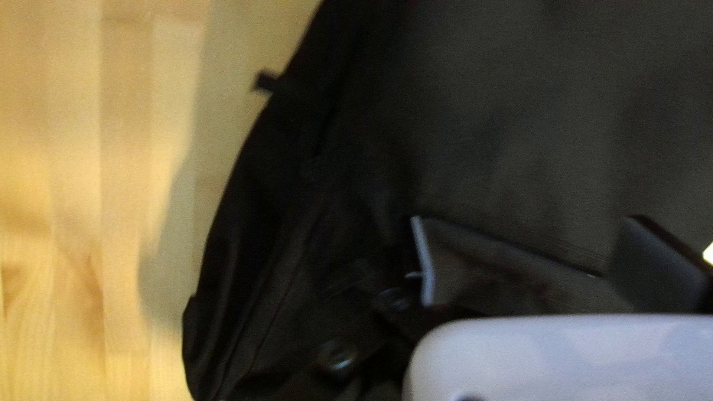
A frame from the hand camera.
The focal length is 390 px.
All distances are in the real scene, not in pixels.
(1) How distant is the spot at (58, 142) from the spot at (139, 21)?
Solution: Around 9.2 centimeters.
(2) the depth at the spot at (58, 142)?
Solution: Around 24.4 centimeters.
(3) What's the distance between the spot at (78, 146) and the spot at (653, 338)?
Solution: Around 29.8 centimeters.
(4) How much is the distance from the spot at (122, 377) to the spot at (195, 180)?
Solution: Around 15.6 centimeters.
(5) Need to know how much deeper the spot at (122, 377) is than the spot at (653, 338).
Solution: Around 20.9 centimeters.
